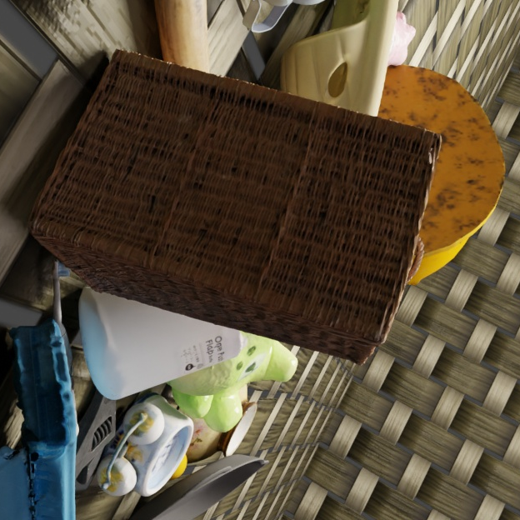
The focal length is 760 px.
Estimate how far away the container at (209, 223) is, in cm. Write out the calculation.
Edges: (58, 158), (414, 255)
Real span ≈ 20.9 cm
Apparent span = √((414 − 58)² + (255 − 158)²) = 369 px
Depth = focal length × real span ÷ apparent span = 760 × 20.9 ÷ 369 = 43.0 cm
